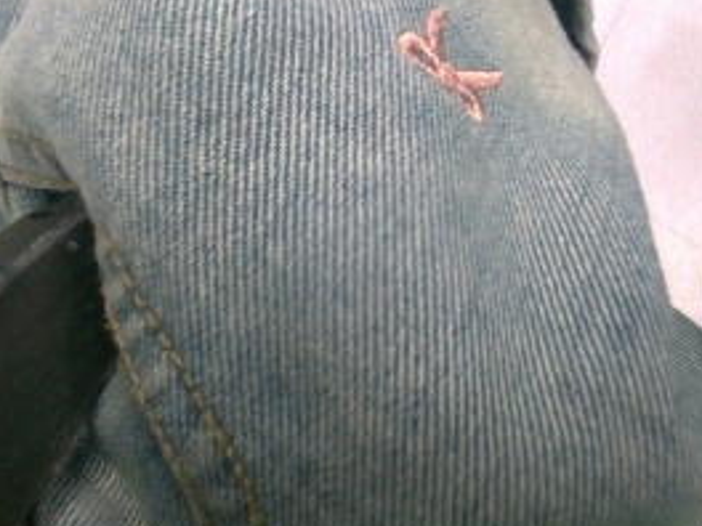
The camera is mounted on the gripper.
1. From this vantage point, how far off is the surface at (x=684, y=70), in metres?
0.258 m
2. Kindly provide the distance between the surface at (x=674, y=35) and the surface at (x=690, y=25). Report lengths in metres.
0.017 m
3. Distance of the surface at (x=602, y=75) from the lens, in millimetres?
241 mm
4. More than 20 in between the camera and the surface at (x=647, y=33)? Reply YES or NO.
NO
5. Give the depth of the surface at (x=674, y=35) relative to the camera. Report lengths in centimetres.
26.6 cm
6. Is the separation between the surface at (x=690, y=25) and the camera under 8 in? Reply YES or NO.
NO
